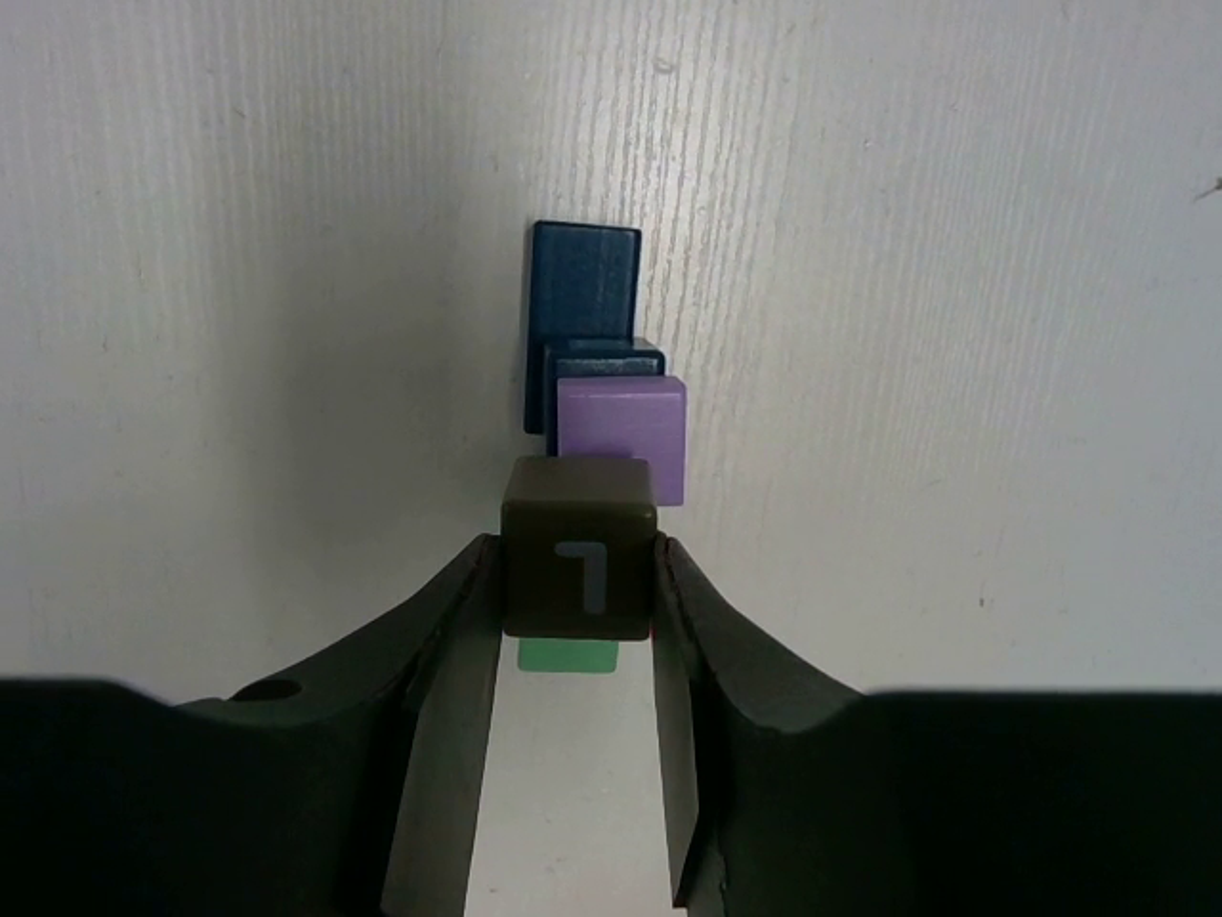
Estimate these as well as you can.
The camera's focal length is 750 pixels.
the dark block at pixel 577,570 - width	28 mm
